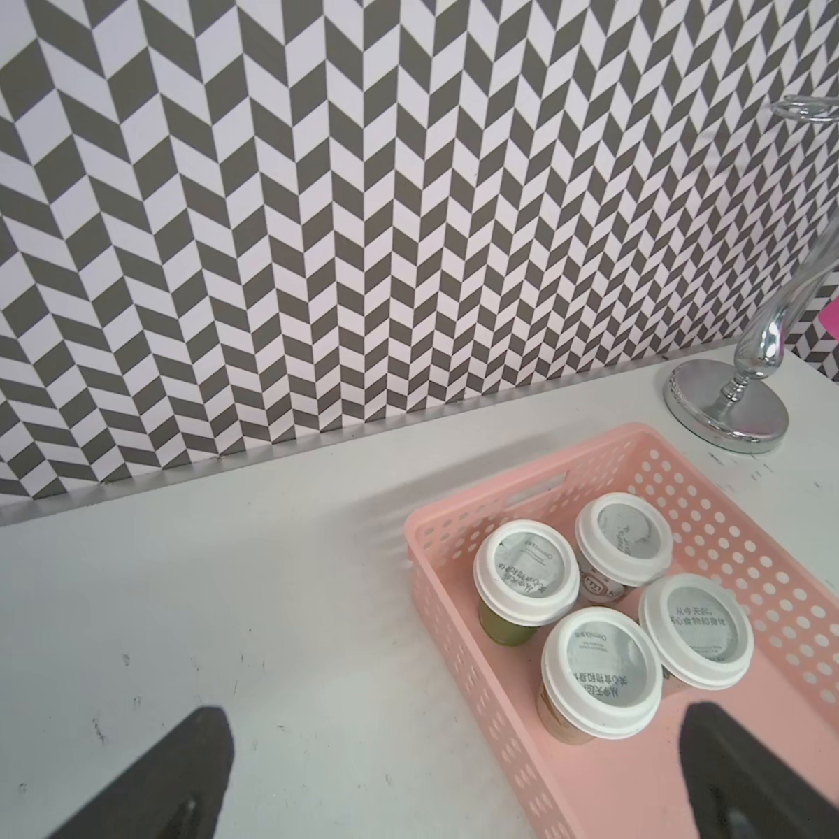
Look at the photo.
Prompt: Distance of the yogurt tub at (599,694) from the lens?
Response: 28.1 cm

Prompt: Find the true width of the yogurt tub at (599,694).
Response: 7.1 cm

